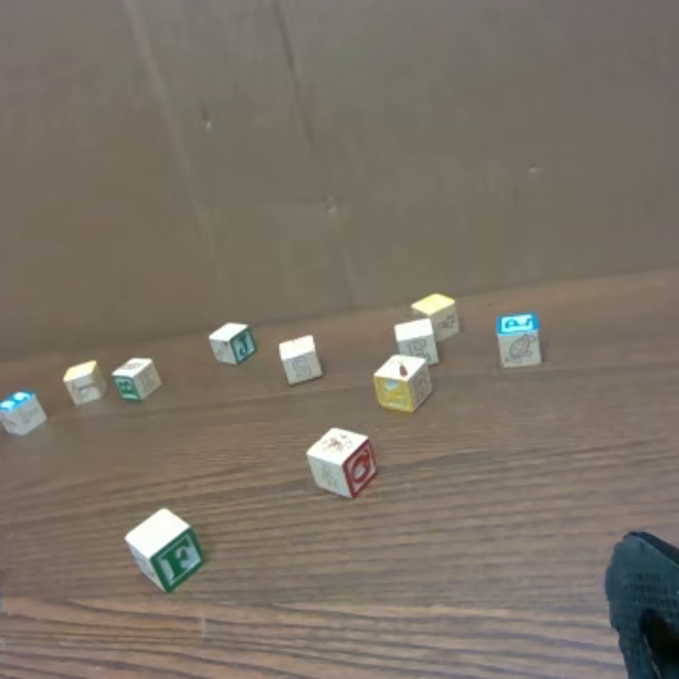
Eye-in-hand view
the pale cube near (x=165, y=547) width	35 millimetres
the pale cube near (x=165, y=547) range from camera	348 millimetres
